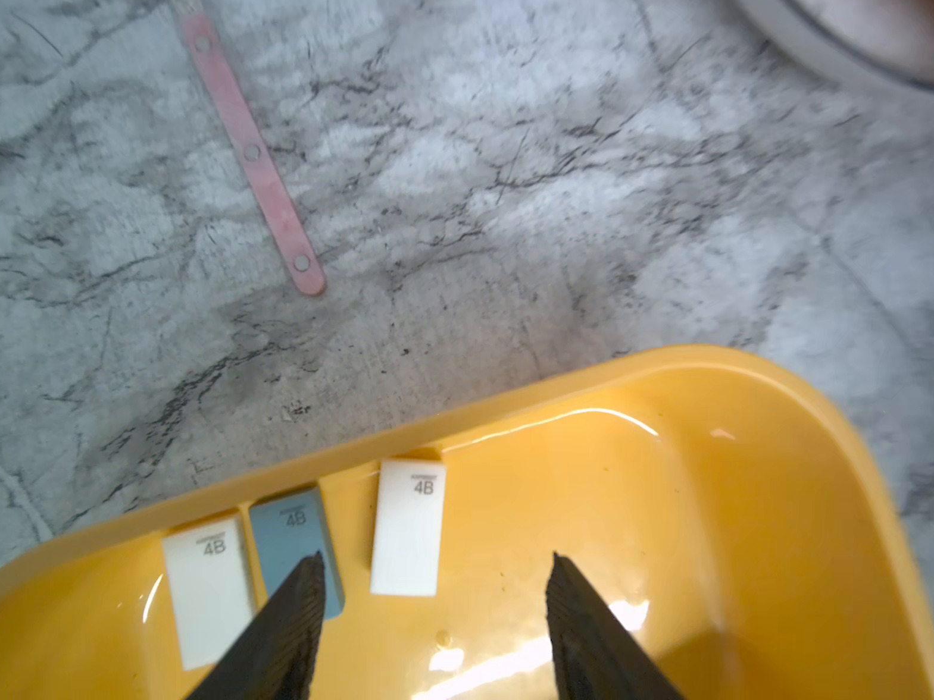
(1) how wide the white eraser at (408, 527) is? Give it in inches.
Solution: 0.9in
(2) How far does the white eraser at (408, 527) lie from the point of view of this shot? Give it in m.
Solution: 0.144m
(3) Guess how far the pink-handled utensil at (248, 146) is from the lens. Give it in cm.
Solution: 15.3cm
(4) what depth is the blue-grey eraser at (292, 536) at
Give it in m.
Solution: 0.142m
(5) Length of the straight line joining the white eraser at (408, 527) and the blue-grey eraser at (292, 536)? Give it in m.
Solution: 0.041m
